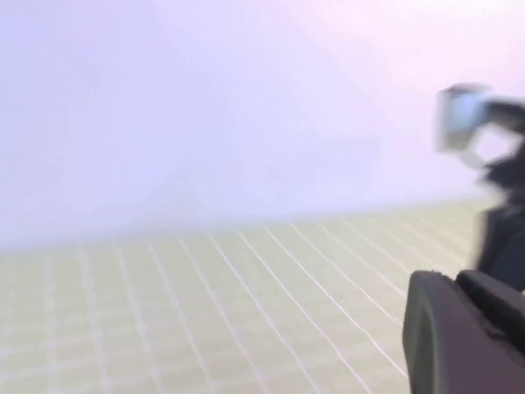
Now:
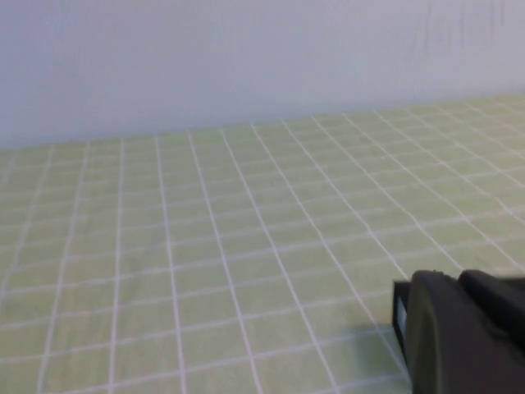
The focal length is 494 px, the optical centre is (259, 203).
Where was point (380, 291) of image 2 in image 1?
out of view
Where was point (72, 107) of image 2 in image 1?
out of view
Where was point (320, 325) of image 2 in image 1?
out of view
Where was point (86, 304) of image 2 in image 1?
out of view
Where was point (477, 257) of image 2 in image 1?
out of view
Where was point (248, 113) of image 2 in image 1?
[153, 227]
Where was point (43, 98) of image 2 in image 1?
out of view
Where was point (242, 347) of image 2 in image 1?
out of view
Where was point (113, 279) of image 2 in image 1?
out of view
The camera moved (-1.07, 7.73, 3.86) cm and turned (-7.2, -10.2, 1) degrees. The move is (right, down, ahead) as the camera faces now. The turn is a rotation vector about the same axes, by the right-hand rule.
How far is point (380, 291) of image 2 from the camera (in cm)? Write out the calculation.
Same point in image 1: out of view, so can't triangulate
Depth by eye: about 40.4 cm
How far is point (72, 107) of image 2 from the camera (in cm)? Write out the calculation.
Same point in image 1: out of view, so can't triangulate
Depth by eye: about 71.3 cm
